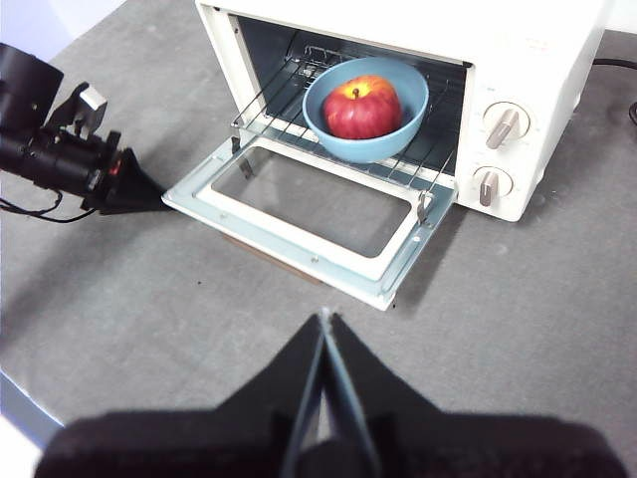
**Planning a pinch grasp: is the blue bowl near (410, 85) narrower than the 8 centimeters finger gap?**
no

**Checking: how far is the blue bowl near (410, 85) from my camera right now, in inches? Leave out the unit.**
16.7

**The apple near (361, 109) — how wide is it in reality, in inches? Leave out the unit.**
2.8

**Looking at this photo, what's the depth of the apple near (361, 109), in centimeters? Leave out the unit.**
41.0

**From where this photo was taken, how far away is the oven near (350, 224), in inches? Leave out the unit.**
20.8

